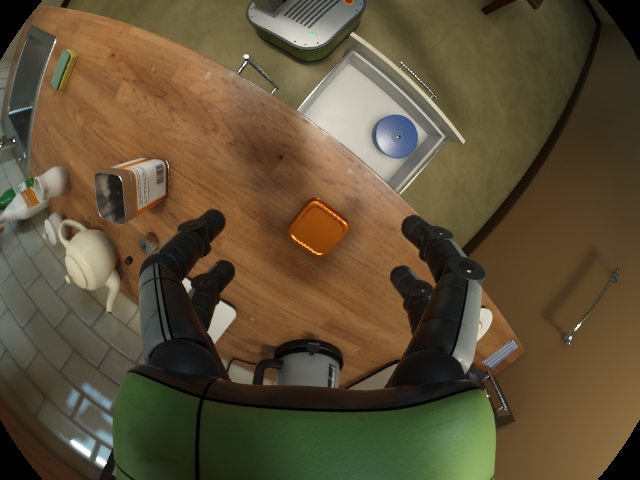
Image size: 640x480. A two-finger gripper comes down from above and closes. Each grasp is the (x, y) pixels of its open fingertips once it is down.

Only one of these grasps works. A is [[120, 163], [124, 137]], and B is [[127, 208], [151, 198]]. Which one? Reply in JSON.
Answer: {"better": "B", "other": "finger_hits_object"}

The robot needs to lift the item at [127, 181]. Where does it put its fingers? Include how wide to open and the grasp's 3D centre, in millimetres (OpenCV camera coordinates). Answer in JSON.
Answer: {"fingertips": [[118, 179], [119, 154]], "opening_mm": 38, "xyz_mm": [-293, -105, 214]}

